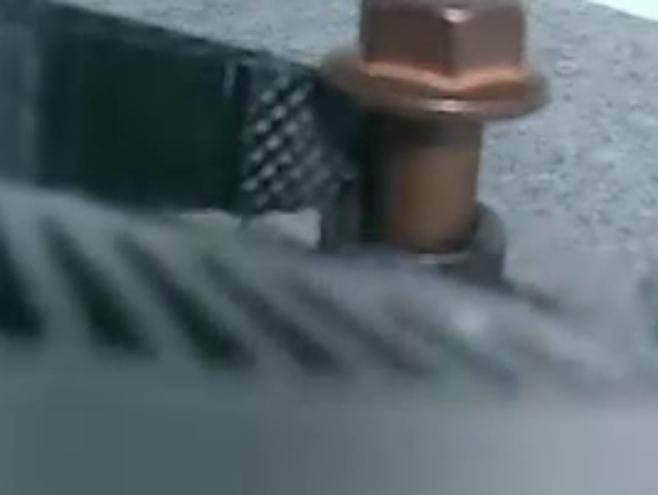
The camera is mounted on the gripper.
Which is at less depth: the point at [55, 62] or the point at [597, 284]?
the point at [55, 62]
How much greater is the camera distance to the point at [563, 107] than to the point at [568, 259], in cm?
approx. 7.5 cm
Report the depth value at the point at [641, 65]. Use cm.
approx. 43.5 cm
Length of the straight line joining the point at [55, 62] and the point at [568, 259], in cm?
approx. 24.9 cm
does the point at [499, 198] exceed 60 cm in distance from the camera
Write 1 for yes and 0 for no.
0
